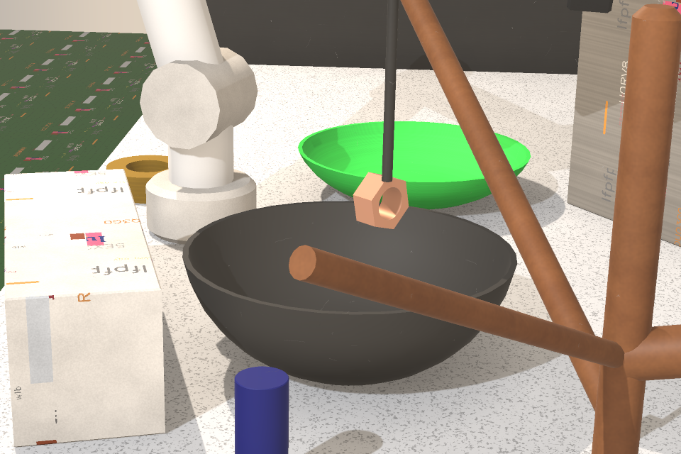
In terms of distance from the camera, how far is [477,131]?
328 millimetres

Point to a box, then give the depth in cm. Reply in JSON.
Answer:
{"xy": [80, 310], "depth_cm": 56.4}

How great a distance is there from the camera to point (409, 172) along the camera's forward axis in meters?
0.99

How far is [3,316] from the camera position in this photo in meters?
0.72

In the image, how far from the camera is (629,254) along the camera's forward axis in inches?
9.94

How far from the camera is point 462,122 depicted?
1.095 feet

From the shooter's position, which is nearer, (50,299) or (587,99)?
(50,299)

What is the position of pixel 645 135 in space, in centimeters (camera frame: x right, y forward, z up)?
(5.8, 24.5, 1.7)

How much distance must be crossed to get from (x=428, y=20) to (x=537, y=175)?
2.169 feet

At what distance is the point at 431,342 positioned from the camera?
0.60m

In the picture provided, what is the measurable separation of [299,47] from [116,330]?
2.778 ft

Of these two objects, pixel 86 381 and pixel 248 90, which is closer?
pixel 86 381

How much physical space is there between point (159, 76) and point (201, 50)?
0.03 m

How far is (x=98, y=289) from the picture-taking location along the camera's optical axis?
568 millimetres

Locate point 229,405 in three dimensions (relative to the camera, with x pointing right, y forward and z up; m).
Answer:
(-0.053, 0.622, -0.085)

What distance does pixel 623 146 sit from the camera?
0.25m

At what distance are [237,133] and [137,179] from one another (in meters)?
0.21

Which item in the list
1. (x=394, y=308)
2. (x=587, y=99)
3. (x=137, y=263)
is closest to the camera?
(x=137, y=263)
